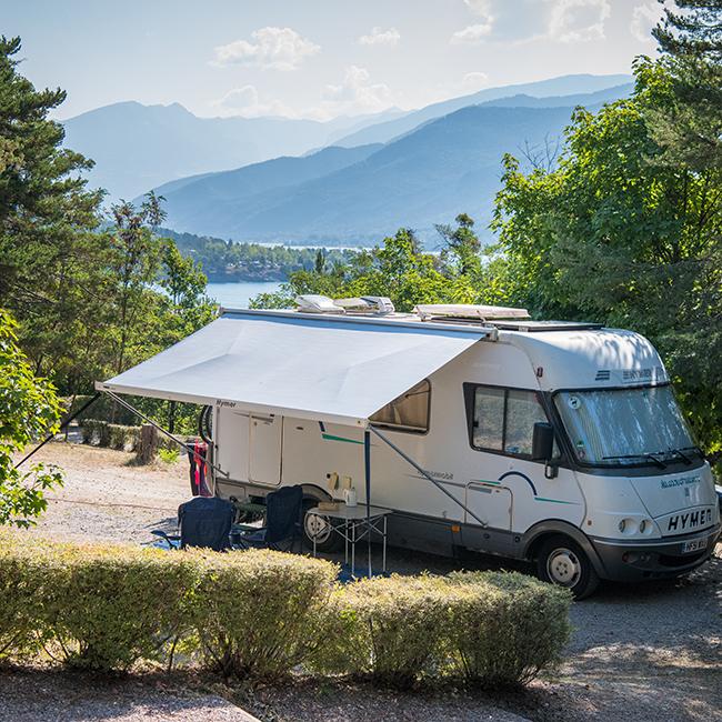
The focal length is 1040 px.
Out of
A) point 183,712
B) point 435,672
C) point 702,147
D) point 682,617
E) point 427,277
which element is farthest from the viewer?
point 427,277

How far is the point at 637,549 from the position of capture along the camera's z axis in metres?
9.66

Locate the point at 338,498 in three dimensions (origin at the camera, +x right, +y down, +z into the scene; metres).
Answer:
(-0.25, 1.51, 11.46)

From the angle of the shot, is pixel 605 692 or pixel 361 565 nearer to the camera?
pixel 605 692

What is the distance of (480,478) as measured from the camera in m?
10.5

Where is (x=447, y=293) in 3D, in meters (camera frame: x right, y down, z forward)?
(2.94, -2.30, 35.72)

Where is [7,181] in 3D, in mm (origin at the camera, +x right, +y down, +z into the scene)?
(-8766, -4445, 25875)

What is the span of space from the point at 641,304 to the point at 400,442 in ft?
15.5

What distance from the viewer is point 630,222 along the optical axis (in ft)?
50.0

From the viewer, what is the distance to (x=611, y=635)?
887cm

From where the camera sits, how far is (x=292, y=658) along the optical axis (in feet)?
20.5

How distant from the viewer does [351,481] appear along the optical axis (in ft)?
37.6

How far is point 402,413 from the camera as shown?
1112 centimetres

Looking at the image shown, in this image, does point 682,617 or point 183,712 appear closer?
point 183,712

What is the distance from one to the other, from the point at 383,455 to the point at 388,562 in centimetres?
121

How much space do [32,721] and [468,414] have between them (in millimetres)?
6167

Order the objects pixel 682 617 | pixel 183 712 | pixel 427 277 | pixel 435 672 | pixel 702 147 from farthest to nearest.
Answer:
pixel 427 277 → pixel 702 147 → pixel 682 617 → pixel 435 672 → pixel 183 712

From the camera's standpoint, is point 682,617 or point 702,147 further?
point 702,147

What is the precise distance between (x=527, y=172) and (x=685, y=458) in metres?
13.3

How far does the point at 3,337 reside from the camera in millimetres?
7281

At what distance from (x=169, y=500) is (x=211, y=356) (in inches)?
187

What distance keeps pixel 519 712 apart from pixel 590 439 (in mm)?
4039

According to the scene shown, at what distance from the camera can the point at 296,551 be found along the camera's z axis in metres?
11.6
